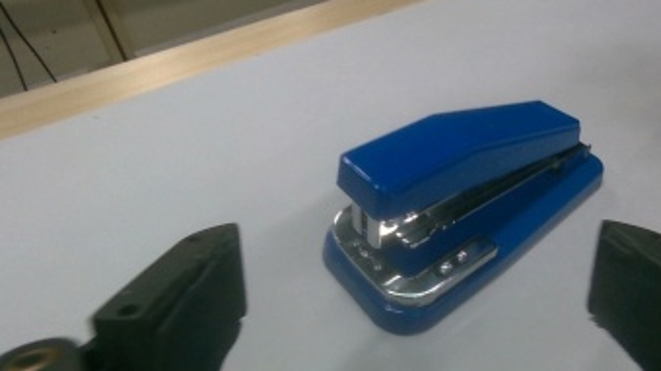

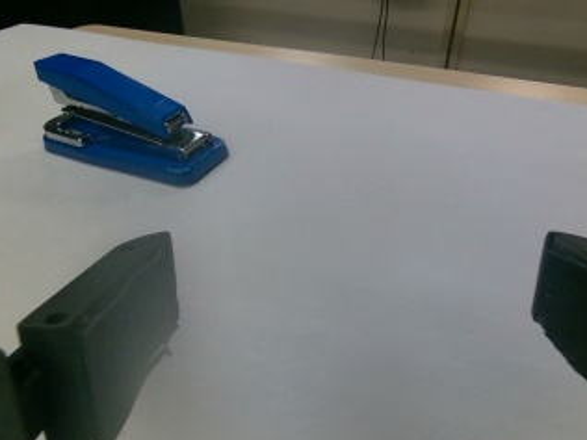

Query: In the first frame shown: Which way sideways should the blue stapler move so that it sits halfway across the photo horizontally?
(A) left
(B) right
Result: (A) left
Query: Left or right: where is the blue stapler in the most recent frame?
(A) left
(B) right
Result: (A) left
